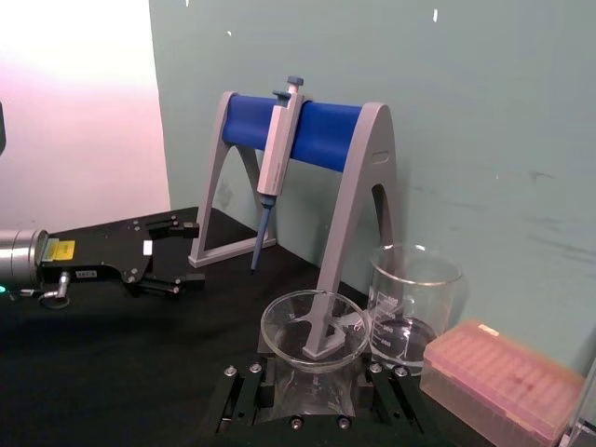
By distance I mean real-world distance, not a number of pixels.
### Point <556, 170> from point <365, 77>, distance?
They're about 0.243m apart.

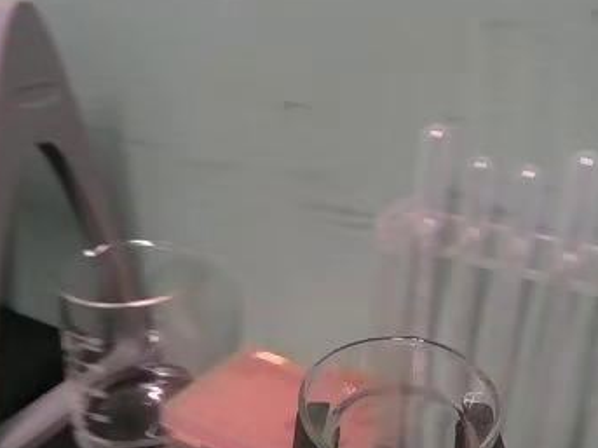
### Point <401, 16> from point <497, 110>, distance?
They're about 0.071m apart.

